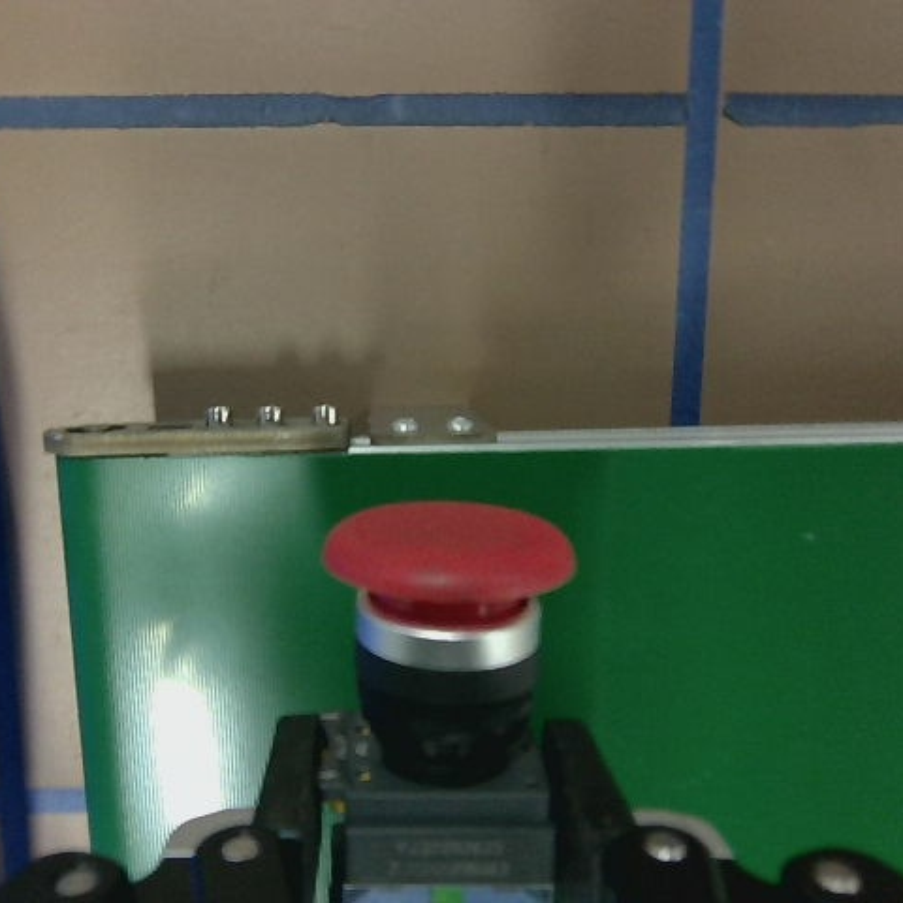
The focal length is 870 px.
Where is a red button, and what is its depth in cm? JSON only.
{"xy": [435, 563], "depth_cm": 12.5}
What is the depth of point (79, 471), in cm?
22.9
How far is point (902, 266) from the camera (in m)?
0.288
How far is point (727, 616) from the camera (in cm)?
23.9
